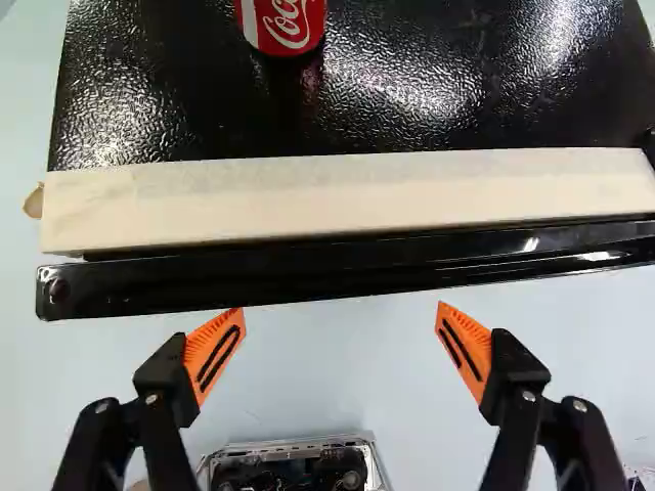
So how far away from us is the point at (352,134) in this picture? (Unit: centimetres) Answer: 18.4 centimetres
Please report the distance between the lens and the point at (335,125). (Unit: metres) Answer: 0.184 metres
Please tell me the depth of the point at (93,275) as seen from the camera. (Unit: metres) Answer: 0.158 metres
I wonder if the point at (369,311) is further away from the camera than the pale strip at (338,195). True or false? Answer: true
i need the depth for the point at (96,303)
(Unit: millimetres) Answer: 157 millimetres
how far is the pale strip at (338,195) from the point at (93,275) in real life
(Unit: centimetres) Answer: 16.9 centimetres
